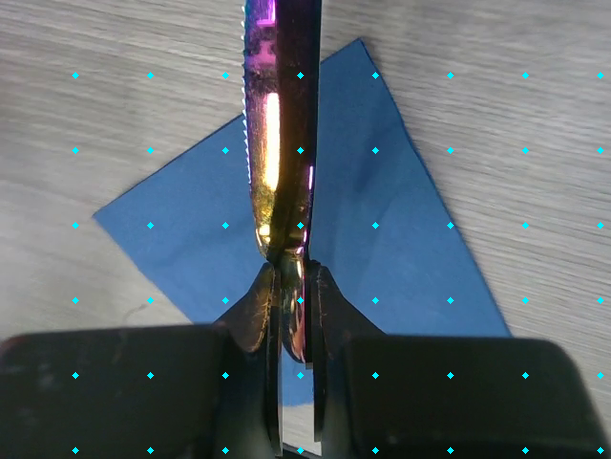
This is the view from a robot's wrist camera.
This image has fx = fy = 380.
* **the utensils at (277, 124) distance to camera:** 4 inches
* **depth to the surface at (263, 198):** 4 inches
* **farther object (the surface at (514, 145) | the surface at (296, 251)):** the surface at (514, 145)
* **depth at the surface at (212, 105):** 7 inches
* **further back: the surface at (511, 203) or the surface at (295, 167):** the surface at (511, 203)
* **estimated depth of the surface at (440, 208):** 7 inches
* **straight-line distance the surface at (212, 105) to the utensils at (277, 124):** 4 inches
